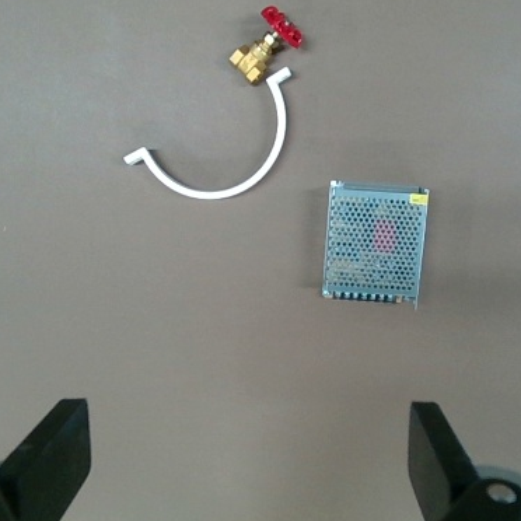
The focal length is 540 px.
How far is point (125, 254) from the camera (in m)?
0.615
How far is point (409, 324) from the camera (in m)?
0.618
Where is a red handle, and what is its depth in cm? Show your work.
Pixel: (276, 20)
Opposite edges: (266, 8), (302, 44)
Size in pixels = √((302 − 266)² + (44 − 8)²) = 51 px
Real size ≈ 5.0 cm
Depth = focal length × real size ÷ size in pixels = 540 × 5.0 ÷ 51 = 52.9 cm
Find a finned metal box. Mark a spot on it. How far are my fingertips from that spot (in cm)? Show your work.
Where the fingertips would meet: pixel (249, 431), depth ≈ 16.4 cm
Finned metal box: pixel (377, 223), depth ≈ 56.4 cm
Forward = object depth − fingertip depth = 56.4 − 16.4 = 40.0 cm
Right of the fingertips ≈ 10.8 cm
Down from the fingertips ≈ -6.5 cm
Total distance = √(forward² + right² + down²) = √(40.0² + 10.8² + (-6.5)²) = 41.9 cm
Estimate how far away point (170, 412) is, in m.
0.642
